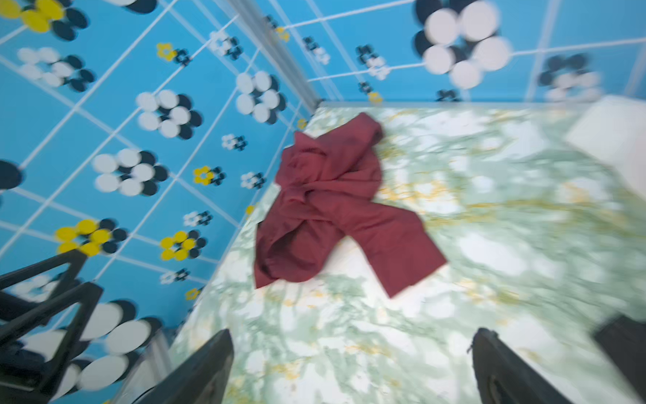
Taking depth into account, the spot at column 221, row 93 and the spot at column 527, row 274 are 683 mm apart.
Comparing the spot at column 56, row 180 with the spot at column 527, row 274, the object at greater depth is the spot at column 56, row 180.
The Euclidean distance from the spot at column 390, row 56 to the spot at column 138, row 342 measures 871 mm.
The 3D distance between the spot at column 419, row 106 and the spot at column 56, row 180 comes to 707 mm.
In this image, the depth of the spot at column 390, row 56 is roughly 487 mm.
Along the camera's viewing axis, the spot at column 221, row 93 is 617 mm out.
